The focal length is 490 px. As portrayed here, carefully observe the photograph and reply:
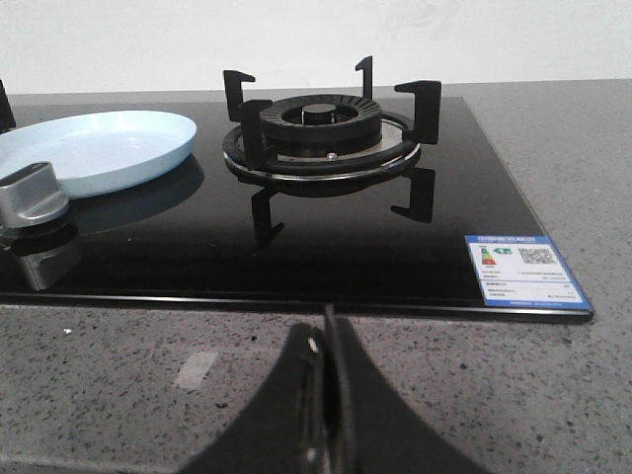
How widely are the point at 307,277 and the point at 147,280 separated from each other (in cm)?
8.6

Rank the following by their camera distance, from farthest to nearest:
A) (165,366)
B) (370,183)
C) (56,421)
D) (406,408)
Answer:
(370,183)
(165,366)
(56,421)
(406,408)

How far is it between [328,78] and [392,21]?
114mm

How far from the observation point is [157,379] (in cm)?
20.6

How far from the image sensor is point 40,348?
0.23m

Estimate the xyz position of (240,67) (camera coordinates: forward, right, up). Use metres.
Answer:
(0.700, -0.104, 0.227)

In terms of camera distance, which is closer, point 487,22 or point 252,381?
point 252,381

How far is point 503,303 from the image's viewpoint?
22.9 centimetres

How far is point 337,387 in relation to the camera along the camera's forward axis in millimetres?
84

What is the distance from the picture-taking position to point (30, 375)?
8.30 inches

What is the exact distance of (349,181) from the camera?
0.37 metres

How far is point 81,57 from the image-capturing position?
28.13 inches

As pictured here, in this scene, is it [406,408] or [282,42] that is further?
[282,42]

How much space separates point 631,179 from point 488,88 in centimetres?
31.3

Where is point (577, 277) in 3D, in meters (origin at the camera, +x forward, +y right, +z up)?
(0.257, 0.138, -0.027)

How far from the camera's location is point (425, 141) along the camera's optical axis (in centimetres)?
39.6

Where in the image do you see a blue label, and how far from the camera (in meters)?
(523, 269), 0.252 meters

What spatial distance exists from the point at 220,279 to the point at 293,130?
0.563ft
